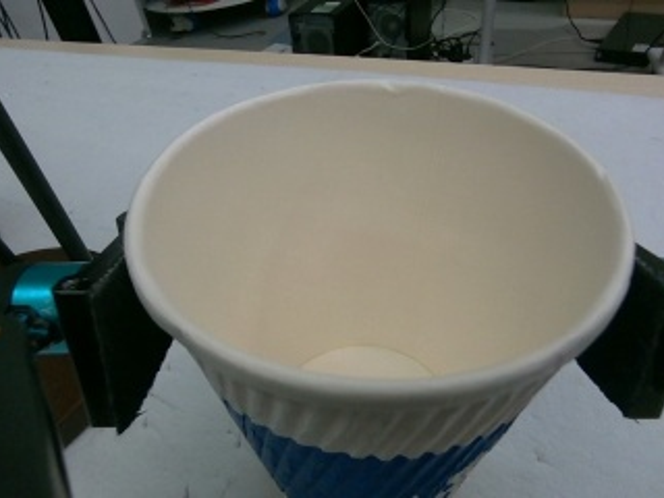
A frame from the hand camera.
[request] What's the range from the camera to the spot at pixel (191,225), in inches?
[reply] About 3.3 inches
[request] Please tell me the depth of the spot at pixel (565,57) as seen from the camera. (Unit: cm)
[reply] About 180.8 centimeters
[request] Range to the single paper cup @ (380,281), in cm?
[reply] About 12.0 centimeters
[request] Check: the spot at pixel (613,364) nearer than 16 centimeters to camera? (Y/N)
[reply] Y
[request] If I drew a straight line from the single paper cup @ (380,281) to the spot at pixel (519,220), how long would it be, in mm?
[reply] About 40 millimeters
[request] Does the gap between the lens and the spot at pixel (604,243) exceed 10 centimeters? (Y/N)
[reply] N
